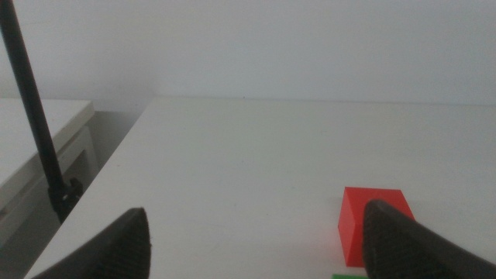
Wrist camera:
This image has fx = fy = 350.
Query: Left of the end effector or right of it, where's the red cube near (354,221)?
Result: right
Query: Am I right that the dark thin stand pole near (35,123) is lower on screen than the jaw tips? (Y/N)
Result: N
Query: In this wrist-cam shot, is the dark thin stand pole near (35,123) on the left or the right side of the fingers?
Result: left
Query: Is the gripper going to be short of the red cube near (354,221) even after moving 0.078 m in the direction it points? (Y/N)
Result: Y
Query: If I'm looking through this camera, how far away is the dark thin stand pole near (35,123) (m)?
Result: 0.450 m
